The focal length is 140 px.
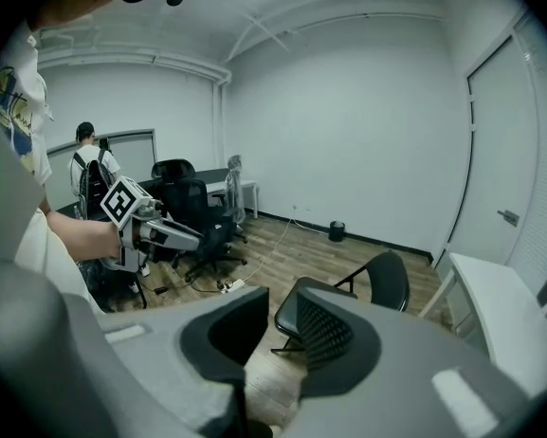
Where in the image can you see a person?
[85,153]

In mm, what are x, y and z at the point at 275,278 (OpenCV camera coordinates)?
(17, 614, 1416)

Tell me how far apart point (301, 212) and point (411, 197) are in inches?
64.69

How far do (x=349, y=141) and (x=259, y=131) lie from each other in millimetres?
1527

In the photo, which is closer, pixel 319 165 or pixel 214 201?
pixel 319 165

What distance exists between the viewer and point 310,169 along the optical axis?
2.037 meters

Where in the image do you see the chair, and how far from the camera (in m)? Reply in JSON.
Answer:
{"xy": [378, 278], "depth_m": 0.504}

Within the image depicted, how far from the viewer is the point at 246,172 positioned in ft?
9.144

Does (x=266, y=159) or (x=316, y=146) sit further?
(x=266, y=159)

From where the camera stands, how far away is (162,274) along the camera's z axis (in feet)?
4.578

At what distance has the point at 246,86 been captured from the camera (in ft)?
6.809

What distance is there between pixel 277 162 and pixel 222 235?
1.631 m

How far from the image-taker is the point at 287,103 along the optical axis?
183.1 cm

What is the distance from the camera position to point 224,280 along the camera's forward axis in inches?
54.56

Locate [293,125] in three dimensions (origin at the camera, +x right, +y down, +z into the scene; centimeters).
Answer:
(29.2, -141.9, 192.3)

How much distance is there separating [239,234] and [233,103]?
8.454 feet

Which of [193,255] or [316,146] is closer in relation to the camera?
[193,255]

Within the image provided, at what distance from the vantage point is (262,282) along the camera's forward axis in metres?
1.363

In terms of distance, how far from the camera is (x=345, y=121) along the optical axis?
150.8cm
